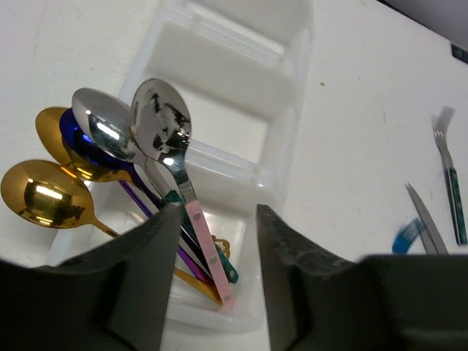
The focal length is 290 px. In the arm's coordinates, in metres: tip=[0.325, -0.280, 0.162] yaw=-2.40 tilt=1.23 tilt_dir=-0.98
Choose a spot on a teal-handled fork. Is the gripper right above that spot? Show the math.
Teal-handled fork: pixel (451, 186)
Going straight down, the gripper lands at: (165, 238)
Gap right in the picture ≈ 0.419 m
Gap up in the picture ≈ 0.090 m
Picture right, in the arm's axes = (cos(yaw), sin(yaw)) = (cos(-2.40), sin(-2.40)) = (-0.737, -0.675)
Picture up, in the arm's axes = (-sin(yaw), cos(yaw)) = (0.675, -0.737)
Move = gap right × picture right + gap up × picture up = 0.419 × (-0.737, -0.675) + 0.090 × (0.675, -0.737) = (-0.248, -0.349) m
New position = tip + move = (0.325, -0.280) + (-0.248, -0.349) = (0.077, -0.629) m
Length of the move = √((-0.248)² + (-0.349)²) = 0.428 m
Lined up (within 0.02 m)? 0.428 ≥ 0.02, so no
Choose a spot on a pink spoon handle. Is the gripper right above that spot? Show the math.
Pink spoon handle: pixel (208, 245)
Going straight down, the gripper lands at: (165, 238)
Gap right in the picture ≈ 0.028 m
Gap up in the picture ≈ -0.009 m
Picture right, in the arm's axes = (cos(yaw), sin(yaw)) = (cos(-2.40), sin(-2.40)) = (-0.737, -0.675)
Picture up, in the arm's axes = (-sin(yaw), cos(yaw)) = (0.675, -0.737)
Move = gap right × picture right + gap up × picture up = 0.028 × (-0.737, -0.675) + (-0.009) × (0.675, -0.737) = (-0.027, -0.012) m
New position = tip + move = (0.325, -0.280) + (-0.027, -0.012) = (0.298, -0.292) m
Length of the move = √((-0.027)² + (-0.012)²) = 0.030 m
Lined up (within 0.02 m)? 0.030 ≥ 0.02, so no
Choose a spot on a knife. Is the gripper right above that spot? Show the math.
Knife: pixel (428, 227)
Going straight down, the gripper lands at: (165, 238)
Gap right in the picture ≈ 0.358 m
Gap up in the picture ≈ 0.027 m
Picture right, in the arm's axes = (cos(yaw), sin(yaw)) = (cos(-2.40), sin(-2.40)) = (-0.737, -0.675)
Picture up, in the arm's axes = (-sin(yaw), cos(yaw)) = (0.675, -0.737)
Move = gap right × picture right + gap up × picture up = 0.358 × (-0.737, -0.675) + 0.027 × (0.675, -0.737) = (-0.246, -0.262) m
New position = tip + move = (0.325, -0.280) + (-0.246, -0.262) = (0.079, -0.542) m
Length of the move = √((-0.246)² + (-0.262)²) = 0.359 m
Lined up (within 0.02 m)? 0.359 ≥ 0.02, so no
